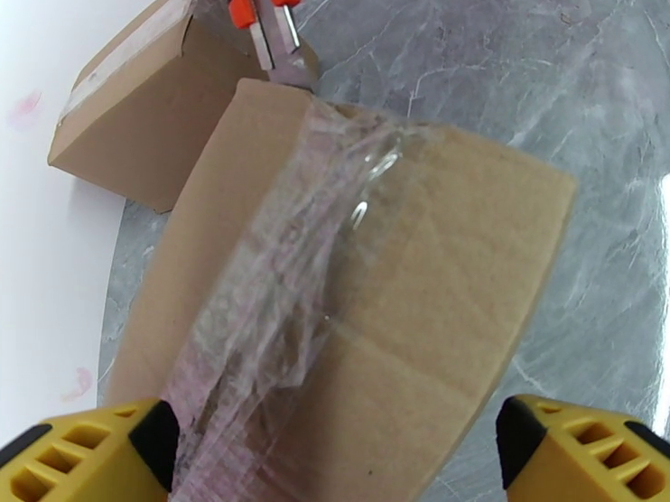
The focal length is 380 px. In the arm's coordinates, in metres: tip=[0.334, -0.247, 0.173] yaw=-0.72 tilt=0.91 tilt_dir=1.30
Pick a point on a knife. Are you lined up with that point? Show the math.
Knife: at (268, 7)
Where the gripper would land, going straight down: (462, 378)
Gap right in the picture ≈ -0.018 m
Gap up in the picture ≈ 0.133 m
Picture right, in the arm's axes = (cos(yaw), sin(yaw)) = (cos(-0.72), sin(-0.72)) = (0.752, -0.659)
Picture up, in the arm's axes = (-sin(yaw), cos(yaw)) = (0.659, 0.752)
Move = gap right × picture right + gap up × picture up = -0.018 × (0.752, -0.659) + 0.133 × (0.659, 0.752) = (0.074, 0.112) m
Goal = tip + move = (0.334, -0.247) + (0.074, 0.112) = (0.408, -0.135) m
Distance to move = √(0.074² + 0.112²) = 0.134 m
Lined up (within 0.02 m)? 0.134 ≥ 0.02, so no
